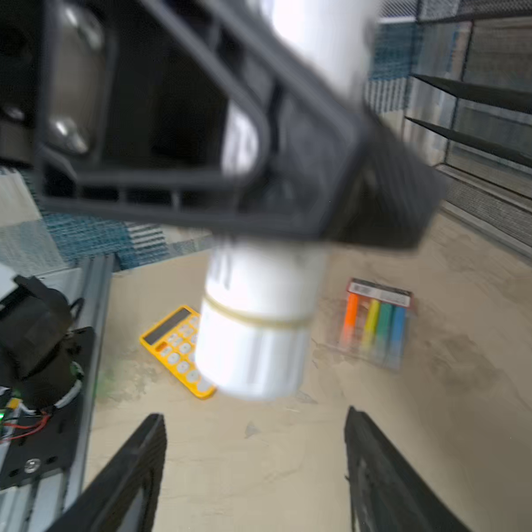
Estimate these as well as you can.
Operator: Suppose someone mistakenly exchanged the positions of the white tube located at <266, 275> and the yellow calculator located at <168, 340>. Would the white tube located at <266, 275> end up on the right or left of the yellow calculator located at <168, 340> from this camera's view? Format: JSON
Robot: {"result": "left"}
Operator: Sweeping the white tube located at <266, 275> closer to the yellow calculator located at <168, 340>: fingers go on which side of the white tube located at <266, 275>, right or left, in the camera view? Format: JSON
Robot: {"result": "right"}
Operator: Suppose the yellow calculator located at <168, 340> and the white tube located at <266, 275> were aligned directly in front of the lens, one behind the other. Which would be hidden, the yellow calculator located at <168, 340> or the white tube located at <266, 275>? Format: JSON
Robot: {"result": "the yellow calculator"}
